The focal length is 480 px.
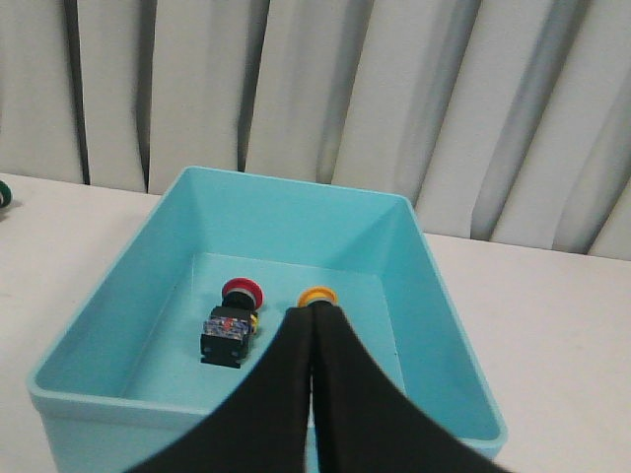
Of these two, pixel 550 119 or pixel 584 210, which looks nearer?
pixel 550 119

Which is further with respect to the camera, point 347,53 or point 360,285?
point 347,53

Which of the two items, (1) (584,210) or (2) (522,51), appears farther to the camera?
(1) (584,210)

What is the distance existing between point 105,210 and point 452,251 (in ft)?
1.48

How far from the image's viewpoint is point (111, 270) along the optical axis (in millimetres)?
320

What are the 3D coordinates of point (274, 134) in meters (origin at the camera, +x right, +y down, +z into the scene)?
(-0.048, -0.114, 0.612)

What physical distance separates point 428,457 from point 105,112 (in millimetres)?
632

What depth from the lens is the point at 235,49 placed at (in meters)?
0.57

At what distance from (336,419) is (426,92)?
577 mm

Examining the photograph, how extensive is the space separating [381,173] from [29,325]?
0.43 metres

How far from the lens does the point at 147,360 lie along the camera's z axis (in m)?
0.39

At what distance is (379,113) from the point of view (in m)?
0.59

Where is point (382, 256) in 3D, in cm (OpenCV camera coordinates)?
(7.8, 3.5, 54.4)

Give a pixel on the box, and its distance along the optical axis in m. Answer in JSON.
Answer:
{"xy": [107, 305], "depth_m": 0.317}

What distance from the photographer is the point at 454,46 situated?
57.9 cm

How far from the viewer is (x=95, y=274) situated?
1.611 ft

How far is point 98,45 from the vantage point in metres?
0.56

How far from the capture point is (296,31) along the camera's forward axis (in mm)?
547
